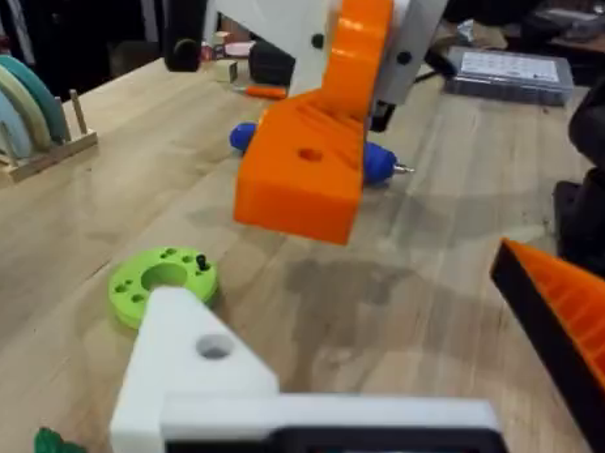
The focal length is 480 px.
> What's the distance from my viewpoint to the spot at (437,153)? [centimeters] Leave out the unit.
63.1
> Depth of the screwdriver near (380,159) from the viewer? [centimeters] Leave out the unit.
53.2
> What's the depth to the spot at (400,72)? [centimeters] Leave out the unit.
25.8
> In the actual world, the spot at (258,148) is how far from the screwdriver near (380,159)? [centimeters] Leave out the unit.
39.3
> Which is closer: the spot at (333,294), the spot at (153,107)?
spot at (333,294)
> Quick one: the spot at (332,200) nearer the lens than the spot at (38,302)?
yes
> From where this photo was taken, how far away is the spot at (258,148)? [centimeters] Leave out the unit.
15.6
